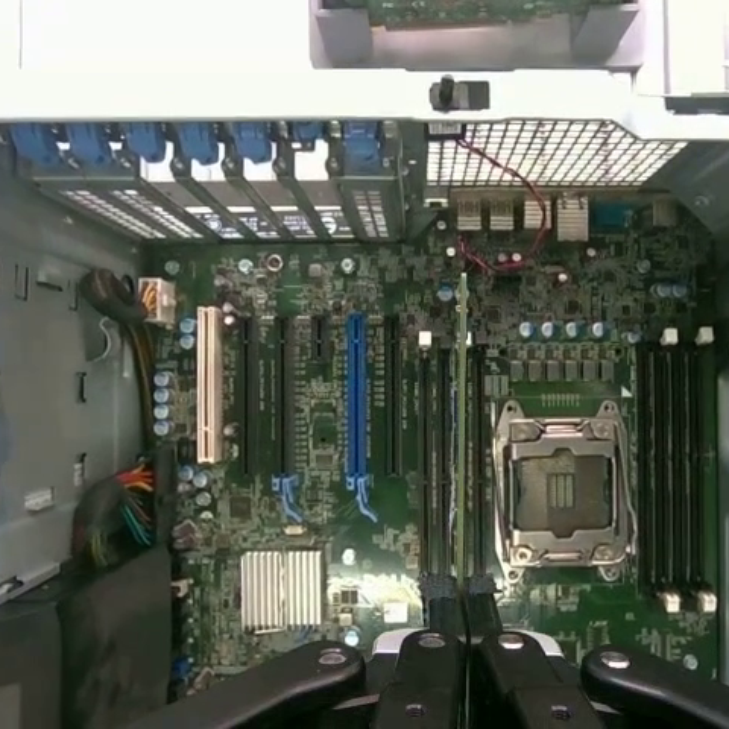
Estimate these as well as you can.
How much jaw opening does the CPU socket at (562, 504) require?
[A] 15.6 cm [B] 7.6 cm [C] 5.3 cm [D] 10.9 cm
[B] 7.6 cm

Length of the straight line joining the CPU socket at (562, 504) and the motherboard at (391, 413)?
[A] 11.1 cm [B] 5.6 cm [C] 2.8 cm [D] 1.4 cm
[A] 11.1 cm

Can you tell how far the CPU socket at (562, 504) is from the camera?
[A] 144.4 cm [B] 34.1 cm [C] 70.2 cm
[B] 34.1 cm

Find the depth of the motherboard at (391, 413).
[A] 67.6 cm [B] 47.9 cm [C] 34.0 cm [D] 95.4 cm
[C] 34.0 cm

